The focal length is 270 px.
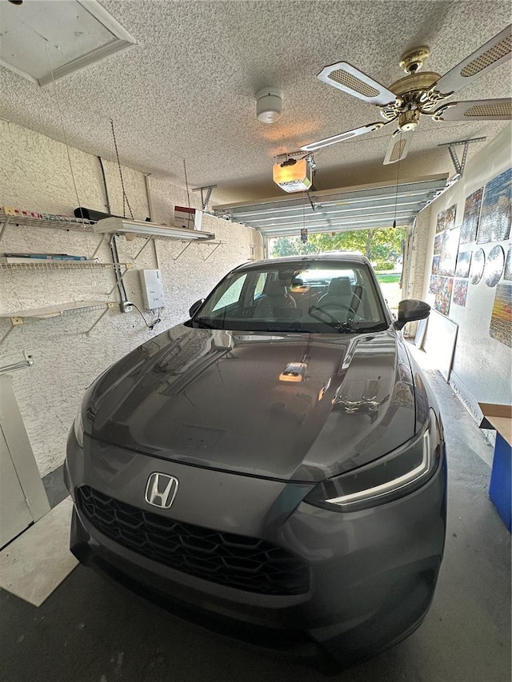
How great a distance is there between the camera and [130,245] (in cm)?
279

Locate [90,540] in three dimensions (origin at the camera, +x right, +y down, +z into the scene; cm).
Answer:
(-57, 68, 92)

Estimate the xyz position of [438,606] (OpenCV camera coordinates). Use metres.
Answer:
(0.77, 1.13, 1.14)

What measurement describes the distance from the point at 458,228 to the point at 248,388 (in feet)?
11.8

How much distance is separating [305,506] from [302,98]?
2284 millimetres

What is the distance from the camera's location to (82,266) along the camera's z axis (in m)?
2.28

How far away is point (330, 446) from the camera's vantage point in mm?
780

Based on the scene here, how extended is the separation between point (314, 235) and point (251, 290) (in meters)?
5.35

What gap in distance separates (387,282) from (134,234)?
824cm

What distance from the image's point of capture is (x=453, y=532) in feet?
4.78

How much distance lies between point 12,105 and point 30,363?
1584 mm

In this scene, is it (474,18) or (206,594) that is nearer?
(206,594)

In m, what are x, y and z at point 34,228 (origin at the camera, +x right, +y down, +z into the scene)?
(-1.61, -0.82, 1.96)

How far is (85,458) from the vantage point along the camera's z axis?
36.8 inches

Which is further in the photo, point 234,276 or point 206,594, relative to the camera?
point 234,276

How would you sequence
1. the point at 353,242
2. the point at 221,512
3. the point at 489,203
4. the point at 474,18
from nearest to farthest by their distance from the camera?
the point at 221,512 < the point at 474,18 < the point at 489,203 < the point at 353,242

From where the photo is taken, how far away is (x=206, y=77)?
1.50 m

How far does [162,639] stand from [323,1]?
264 centimetres

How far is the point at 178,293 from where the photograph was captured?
3.57m

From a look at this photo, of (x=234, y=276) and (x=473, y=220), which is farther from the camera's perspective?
(x=473, y=220)

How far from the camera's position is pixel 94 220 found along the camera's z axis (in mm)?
2119

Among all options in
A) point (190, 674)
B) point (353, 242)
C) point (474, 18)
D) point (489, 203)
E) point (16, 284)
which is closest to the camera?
point (190, 674)

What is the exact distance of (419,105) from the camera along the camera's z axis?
1570 millimetres
